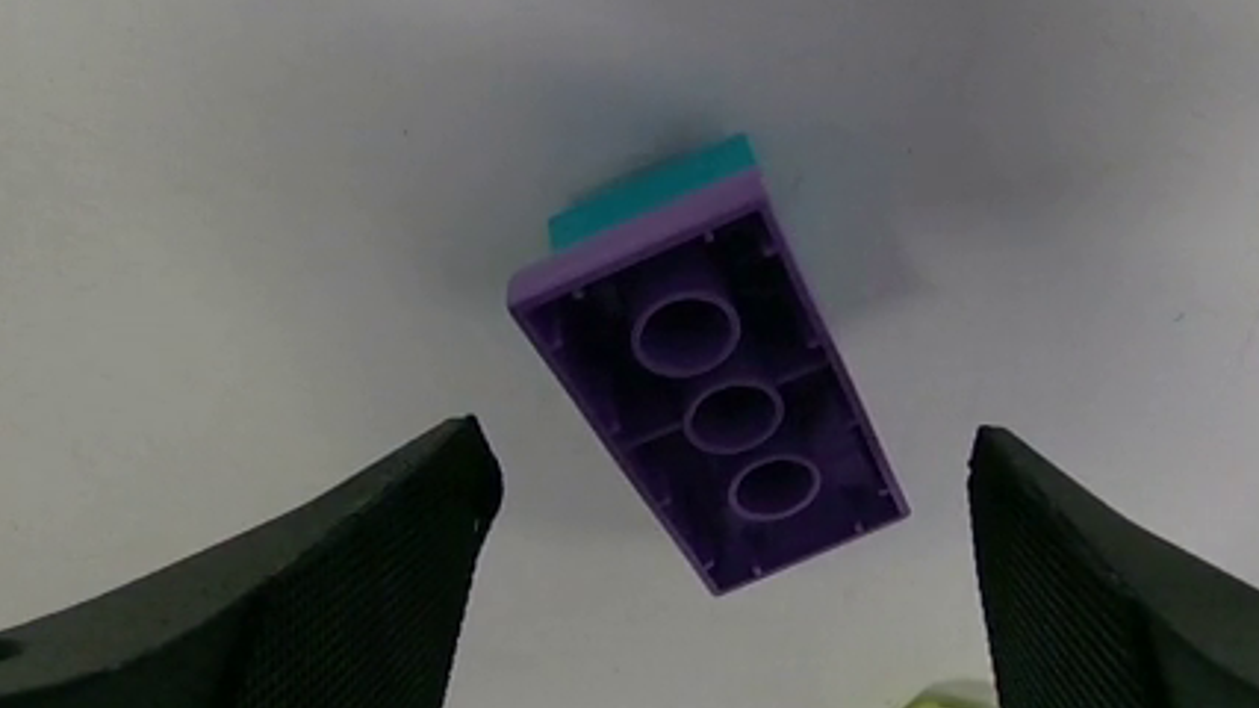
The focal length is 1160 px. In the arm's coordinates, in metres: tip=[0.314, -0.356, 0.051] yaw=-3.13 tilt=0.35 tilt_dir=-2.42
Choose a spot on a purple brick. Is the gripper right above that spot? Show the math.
Purple brick: at (715, 379)
Where the gripper would land: (716, 419)
Gap right in the image ~ 0.000 m
Gap up in the image ~ 0.006 m
Image right, in the arm's axes = (cos(yaw), sin(yaw)) = (cos(-3.13), sin(-3.13)) = (-1.000, -0.012)
Image up, in the arm's axes = (-sin(yaw), cos(yaw)) = (0.012, -1.000)
Move = gap right * image right + gap up * image up = 0.000 * (-1.000, -0.012) + 0.006 * (0.012, -1.000) = (0.000, -0.006) m
Target = tip + move = (0.314, -0.356) + (0.000, -0.006) = (0.314, -0.362) m
Length of the move = sqrt(0.000**2 + (-0.006)**2) = 0.006 m
Lined up (within 0.02 m)? 0.006 < 0.02, so yes
